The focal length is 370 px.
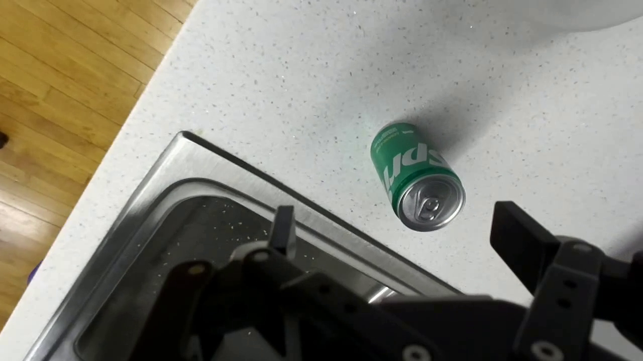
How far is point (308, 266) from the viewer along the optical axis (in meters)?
0.446

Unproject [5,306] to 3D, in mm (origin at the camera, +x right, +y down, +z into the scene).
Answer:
(-1486, 589, 1723)

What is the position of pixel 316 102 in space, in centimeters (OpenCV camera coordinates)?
(-0.7, -7.4, 34.3)

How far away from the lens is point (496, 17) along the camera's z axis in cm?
32.0

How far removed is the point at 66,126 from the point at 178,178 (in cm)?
125.0

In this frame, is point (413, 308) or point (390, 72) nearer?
point (413, 308)

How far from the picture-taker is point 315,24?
12.18 inches

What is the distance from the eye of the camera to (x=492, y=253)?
475 mm

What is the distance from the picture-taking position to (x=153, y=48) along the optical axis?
1228mm

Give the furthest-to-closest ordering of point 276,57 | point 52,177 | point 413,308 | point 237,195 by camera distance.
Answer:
point 52,177, point 237,195, point 276,57, point 413,308

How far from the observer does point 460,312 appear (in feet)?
0.306

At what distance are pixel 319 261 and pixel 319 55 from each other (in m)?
0.240

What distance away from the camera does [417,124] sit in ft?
1.195

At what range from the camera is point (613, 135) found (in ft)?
1.298

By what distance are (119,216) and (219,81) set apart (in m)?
0.187

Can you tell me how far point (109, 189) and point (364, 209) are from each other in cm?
26.6

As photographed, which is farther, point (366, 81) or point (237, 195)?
point (237, 195)

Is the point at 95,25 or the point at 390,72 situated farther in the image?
the point at 95,25

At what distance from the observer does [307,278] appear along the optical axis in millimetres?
98

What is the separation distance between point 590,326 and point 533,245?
0.169 feet

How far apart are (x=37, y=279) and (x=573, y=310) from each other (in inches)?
20.71

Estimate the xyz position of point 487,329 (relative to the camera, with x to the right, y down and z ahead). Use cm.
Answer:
(3.9, 3.5, 8.8)

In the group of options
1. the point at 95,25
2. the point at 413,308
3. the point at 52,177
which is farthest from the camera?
the point at 52,177
